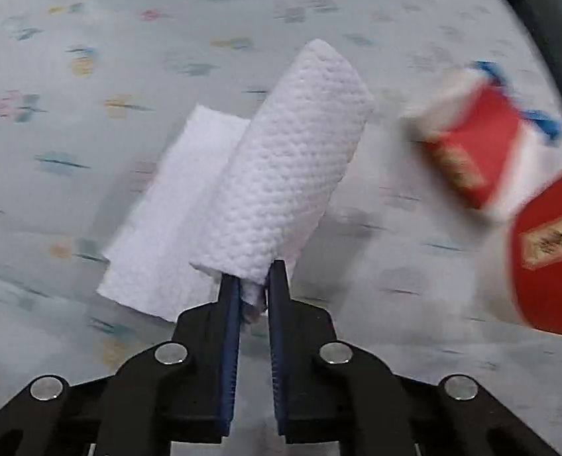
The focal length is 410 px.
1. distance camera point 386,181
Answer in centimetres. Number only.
21.2
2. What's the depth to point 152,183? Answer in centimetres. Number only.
16.8
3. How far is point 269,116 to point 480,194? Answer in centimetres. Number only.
13.8
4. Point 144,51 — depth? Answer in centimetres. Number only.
18.6
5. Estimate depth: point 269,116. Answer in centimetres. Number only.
12.6
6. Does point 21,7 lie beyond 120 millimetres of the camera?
Yes.
